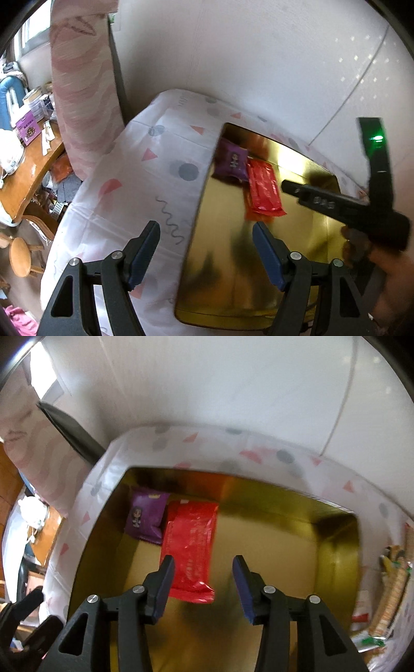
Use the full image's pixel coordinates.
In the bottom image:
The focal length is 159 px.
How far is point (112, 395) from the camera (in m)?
0.234
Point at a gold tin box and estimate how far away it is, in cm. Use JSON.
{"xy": [336, 558], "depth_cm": 14.6}
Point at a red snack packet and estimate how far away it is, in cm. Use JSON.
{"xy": [190, 543], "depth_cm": 18.3}
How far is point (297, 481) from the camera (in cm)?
22.0
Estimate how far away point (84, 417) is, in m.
0.295
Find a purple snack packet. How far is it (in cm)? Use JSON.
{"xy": [146, 517], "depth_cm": 19.6}
